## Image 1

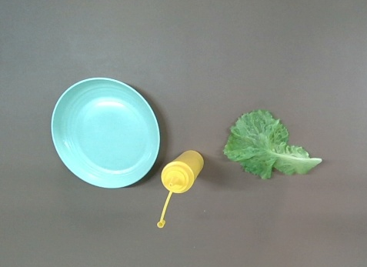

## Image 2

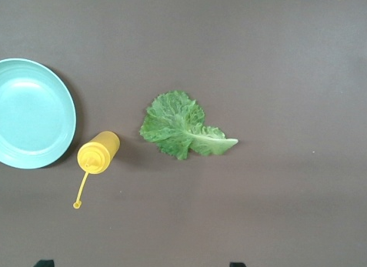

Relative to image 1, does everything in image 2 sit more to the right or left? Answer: left
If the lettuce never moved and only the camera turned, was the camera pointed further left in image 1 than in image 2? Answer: yes
